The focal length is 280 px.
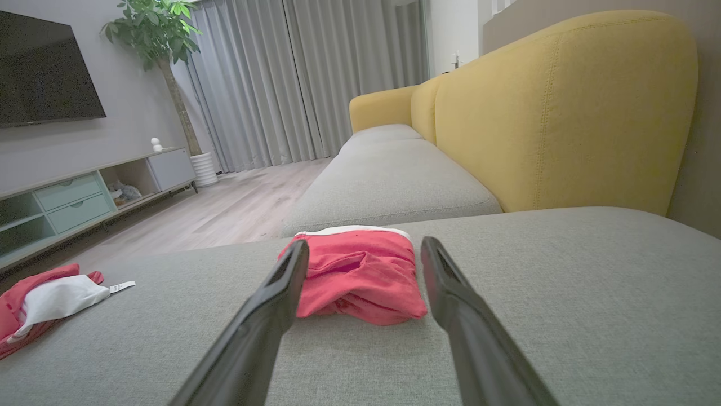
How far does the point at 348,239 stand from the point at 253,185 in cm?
274.7

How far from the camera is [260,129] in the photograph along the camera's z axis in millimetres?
3727

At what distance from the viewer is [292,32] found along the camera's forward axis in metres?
3.290

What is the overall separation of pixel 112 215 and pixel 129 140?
1.021m

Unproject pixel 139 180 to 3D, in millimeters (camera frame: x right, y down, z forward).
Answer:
(-1974, -404, 2434)

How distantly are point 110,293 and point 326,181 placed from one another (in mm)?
654

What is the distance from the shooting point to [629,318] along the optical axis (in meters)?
0.229

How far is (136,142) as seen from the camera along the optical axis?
8.736ft

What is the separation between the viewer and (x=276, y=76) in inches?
136.83

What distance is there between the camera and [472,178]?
30.81 inches

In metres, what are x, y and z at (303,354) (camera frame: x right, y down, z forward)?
(-0.051, 0.115, 0.249)

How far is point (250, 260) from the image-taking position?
17.44 inches

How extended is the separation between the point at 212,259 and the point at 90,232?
2599mm

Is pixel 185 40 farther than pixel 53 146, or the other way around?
pixel 185 40

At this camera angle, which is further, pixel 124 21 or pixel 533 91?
pixel 124 21

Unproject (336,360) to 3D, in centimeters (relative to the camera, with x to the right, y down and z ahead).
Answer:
(-2.1, 11.6, 23.8)

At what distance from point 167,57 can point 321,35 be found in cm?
169.6

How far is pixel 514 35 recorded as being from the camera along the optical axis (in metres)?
1.165

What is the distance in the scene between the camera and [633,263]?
0.293 metres

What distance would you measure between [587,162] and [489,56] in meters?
0.511

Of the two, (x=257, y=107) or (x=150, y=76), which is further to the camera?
(x=257, y=107)

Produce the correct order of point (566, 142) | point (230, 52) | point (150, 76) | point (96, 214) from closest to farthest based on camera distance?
1. point (566, 142)
2. point (96, 214)
3. point (150, 76)
4. point (230, 52)

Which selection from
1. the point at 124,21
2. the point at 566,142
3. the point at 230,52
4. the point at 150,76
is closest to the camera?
the point at 566,142
